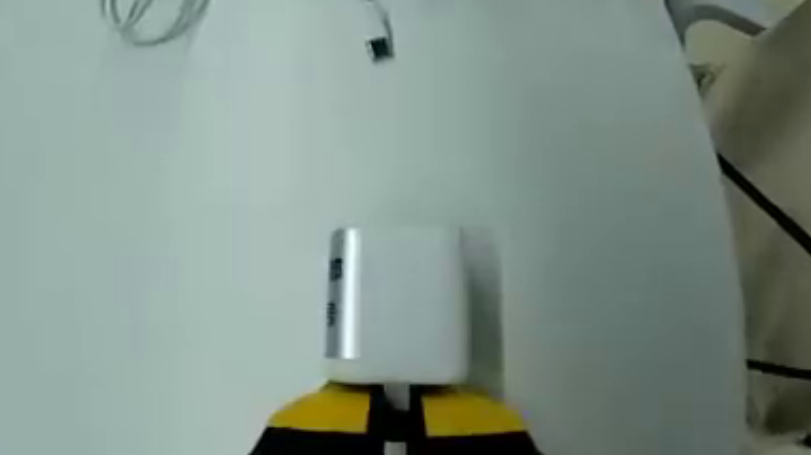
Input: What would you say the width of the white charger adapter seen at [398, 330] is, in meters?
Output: 0.03m
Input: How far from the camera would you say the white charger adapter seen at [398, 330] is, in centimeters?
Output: 11cm
